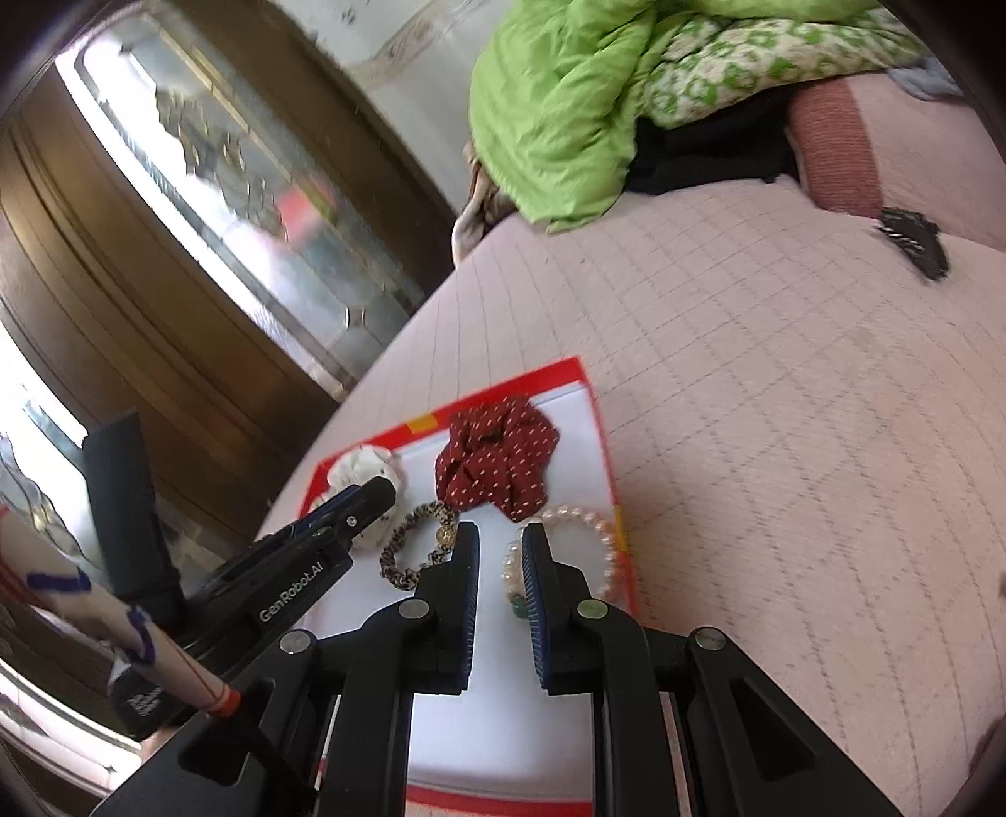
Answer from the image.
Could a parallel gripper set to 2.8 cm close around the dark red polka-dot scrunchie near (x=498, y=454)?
no
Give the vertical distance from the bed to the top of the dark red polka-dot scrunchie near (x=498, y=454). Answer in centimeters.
4.2 cm
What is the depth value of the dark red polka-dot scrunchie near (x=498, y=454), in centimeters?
23.2 cm
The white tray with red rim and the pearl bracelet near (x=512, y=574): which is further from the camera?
the pearl bracelet
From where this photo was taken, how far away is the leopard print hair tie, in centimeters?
23.0 cm
